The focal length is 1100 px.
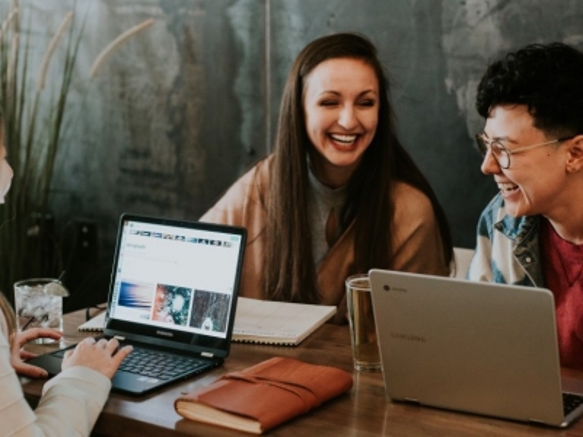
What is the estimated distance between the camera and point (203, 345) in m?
2.03

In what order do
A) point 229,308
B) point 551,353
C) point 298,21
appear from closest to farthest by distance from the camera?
1. point 551,353
2. point 229,308
3. point 298,21

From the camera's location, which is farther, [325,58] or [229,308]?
[325,58]

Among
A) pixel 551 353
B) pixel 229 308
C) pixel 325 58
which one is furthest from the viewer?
pixel 325 58

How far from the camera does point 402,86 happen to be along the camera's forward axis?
322 cm

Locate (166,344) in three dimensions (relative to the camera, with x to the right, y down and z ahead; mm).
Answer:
(-235, 238, 2070)

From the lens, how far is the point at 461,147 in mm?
3133

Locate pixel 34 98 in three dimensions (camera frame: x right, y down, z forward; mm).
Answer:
(-990, -463, 4217)

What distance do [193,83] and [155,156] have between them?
0.33 m

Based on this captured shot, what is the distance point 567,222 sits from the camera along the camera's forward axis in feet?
7.12

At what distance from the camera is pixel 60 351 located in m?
2.06

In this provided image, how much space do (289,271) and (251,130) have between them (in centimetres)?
113

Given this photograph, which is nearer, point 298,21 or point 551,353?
point 551,353

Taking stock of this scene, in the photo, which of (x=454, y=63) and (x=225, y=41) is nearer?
(x=454, y=63)

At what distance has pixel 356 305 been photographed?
1.94 metres

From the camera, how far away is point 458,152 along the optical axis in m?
3.14

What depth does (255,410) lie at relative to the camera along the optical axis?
1633 mm

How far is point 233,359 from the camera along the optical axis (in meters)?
2.02

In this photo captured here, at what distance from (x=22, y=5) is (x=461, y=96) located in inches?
72.8

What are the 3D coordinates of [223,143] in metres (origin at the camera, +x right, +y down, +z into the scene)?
(-0.23, -0.26, 3.74)

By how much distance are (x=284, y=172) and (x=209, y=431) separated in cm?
116

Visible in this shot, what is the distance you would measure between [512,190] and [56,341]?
0.94m

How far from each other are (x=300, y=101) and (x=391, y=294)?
1085 mm
